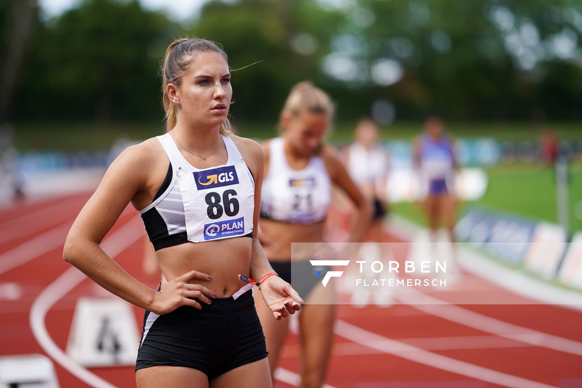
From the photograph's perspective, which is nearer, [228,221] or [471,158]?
[228,221]

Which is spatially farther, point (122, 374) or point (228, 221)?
point (122, 374)

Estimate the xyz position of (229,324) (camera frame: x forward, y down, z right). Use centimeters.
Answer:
(494, 51, -24)

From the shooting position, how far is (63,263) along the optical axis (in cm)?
2491

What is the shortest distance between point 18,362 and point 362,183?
432 inches

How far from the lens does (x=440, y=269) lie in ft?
64.8

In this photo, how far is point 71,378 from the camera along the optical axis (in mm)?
11531

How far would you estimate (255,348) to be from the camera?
510 centimetres

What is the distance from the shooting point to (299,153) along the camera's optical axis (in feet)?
26.9

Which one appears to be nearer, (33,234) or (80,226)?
(80,226)

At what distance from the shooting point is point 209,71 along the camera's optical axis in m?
4.82

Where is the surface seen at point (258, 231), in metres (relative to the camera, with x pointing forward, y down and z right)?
(5.96, 0.17, -0.15)

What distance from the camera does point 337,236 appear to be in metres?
30.5

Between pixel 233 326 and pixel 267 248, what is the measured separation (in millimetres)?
2991

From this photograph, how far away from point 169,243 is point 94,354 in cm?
765

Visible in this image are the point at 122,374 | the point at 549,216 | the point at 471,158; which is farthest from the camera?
the point at 471,158

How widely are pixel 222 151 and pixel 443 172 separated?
15.4m

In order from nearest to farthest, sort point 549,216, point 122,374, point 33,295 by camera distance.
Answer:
point 122,374 < point 33,295 < point 549,216

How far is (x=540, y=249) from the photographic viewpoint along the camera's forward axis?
60.0 ft

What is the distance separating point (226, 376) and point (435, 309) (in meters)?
11.8

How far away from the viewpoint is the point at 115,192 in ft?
15.2

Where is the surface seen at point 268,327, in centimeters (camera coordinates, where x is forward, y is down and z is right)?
(743, 78, -13)

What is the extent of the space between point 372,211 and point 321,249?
32.6 feet
